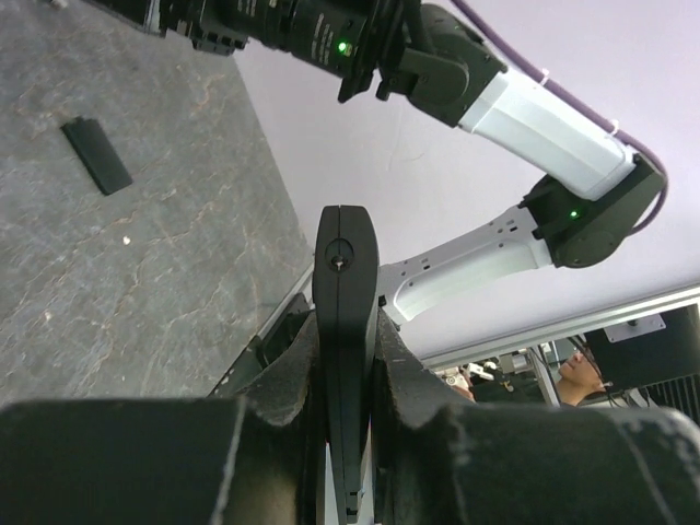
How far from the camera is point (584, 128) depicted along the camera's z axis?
0.359 m

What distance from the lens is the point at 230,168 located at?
0.576 metres

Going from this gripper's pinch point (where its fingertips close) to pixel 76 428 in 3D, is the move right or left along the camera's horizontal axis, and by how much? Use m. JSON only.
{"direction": "left", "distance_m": 0.019}

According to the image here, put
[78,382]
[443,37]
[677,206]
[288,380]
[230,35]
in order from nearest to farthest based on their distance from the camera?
[288,380] → [78,382] → [443,37] → [230,35] → [677,206]

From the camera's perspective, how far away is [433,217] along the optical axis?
0.826m

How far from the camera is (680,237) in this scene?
78.2cm

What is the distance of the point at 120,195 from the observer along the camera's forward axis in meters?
0.350

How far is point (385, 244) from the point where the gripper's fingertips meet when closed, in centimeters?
70.3

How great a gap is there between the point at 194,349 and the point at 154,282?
0.069 m

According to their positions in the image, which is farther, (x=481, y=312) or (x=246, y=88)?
(x=481, y=312)

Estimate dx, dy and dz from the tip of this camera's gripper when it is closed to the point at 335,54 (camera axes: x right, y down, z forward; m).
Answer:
(-0.012, -0.160, 0.137)

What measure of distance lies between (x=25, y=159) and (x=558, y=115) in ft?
1.266

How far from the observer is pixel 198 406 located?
34 mm

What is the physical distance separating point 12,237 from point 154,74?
0.284m

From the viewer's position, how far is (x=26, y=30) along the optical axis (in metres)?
0.308

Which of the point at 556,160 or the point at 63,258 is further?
the point at 556,160

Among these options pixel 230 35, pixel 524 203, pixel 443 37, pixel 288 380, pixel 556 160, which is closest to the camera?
pixel 288 380

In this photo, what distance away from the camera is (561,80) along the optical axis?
2.397ft

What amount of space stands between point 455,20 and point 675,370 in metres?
0.920

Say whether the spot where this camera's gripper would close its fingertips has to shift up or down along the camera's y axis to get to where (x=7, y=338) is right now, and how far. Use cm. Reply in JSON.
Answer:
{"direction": "down", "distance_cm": 2.1}

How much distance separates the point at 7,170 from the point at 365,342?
0.936 feet

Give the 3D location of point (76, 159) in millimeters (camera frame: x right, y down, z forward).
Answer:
(-208, -77, 314)

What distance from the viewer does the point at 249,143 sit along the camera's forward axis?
2.225 ft

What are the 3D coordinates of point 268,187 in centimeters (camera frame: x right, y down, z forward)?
(-14.4, -12.4, 69.8)

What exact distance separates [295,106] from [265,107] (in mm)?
56

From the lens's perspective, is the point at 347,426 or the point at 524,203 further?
the point at 524,203

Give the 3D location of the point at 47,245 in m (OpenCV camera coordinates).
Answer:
(-0.196, -0.011, 0.269)
